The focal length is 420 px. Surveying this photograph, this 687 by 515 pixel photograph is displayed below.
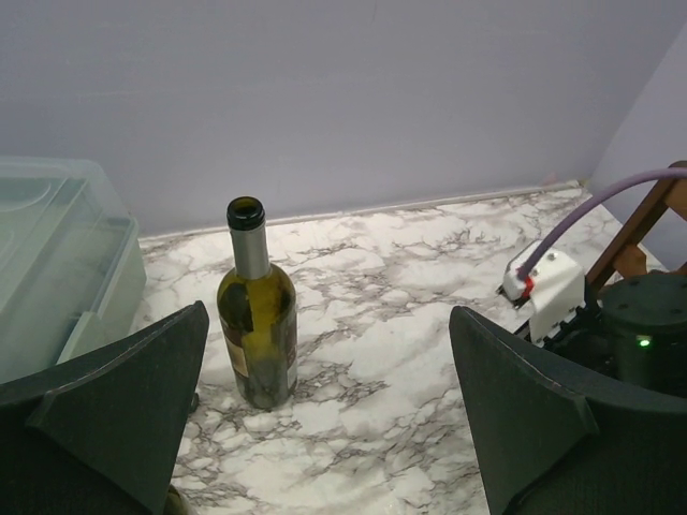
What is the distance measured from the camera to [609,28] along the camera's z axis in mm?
653

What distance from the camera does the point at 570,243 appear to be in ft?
2.472

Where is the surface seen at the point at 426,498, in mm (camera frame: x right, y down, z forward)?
(87, 258, 456)

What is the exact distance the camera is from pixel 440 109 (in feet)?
2.224

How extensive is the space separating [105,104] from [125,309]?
26.4 centimetres

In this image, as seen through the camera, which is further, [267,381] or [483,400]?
[267,381]

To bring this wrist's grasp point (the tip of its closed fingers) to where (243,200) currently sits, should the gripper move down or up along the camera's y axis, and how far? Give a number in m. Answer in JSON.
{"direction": "up", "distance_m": 0.067}

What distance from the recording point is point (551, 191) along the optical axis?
86.3 cm

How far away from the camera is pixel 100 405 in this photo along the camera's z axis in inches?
3.32

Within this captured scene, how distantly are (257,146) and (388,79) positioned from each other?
0.218 m

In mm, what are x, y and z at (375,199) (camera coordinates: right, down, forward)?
(52, -118, 780)

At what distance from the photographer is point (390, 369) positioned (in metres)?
0.558

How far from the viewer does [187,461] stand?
46.2 centimetres

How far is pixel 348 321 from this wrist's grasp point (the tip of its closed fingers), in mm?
461

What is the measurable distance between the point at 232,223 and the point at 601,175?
0.860m

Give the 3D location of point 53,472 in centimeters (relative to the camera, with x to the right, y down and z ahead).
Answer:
(-5.0, 3.6, 7.1)

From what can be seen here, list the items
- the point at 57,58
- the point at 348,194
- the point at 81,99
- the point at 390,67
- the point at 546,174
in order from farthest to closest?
the point at 546,174, the point at 348,194, the point at 390,67, the point at 81,99, the point at 57,58

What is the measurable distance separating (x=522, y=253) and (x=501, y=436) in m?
0.270

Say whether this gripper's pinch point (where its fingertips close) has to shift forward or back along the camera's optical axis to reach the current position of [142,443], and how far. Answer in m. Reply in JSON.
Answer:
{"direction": "back", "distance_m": 0.048}

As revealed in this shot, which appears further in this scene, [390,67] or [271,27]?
[390,67]

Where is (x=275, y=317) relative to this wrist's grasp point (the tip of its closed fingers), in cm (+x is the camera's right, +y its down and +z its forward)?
(-5.9, 3.1, 23.6)

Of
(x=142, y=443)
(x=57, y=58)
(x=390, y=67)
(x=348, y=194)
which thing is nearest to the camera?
(x=142, y=443)

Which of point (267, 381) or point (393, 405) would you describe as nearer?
point (267, 381)

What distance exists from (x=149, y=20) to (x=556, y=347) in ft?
1.808

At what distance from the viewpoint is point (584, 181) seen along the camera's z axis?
0.914 metres

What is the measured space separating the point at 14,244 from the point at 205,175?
11.90 inches

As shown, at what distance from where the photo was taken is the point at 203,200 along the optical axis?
67.8 centimetres
